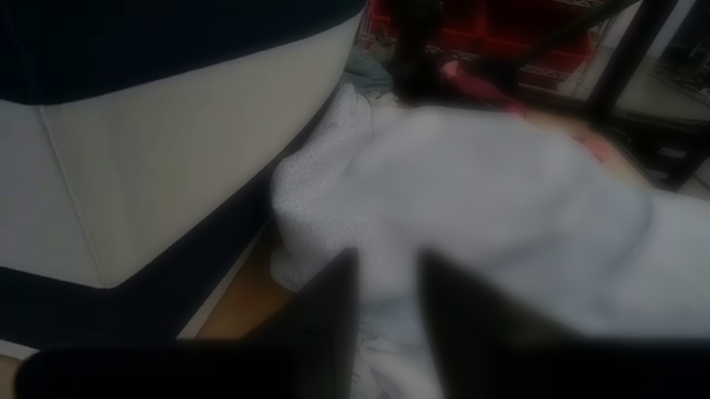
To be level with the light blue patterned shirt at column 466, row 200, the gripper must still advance 11.8 centimeters.
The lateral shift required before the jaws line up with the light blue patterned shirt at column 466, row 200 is 5.8 centimeters right.
